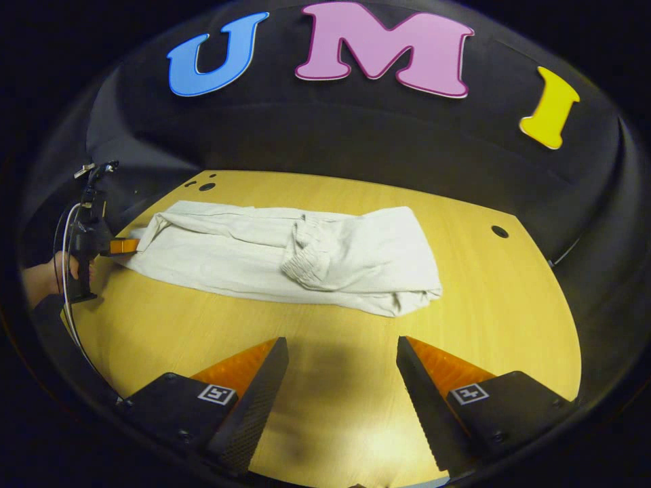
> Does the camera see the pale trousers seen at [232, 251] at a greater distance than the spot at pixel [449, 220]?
No
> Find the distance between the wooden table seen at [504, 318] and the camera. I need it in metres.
0.256 m
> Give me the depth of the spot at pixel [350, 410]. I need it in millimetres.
174 mm
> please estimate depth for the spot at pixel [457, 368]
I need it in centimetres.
8.5 cm
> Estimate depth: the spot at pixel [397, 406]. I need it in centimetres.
17.3 cm
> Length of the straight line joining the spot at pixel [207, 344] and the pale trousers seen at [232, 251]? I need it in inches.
7.5 in
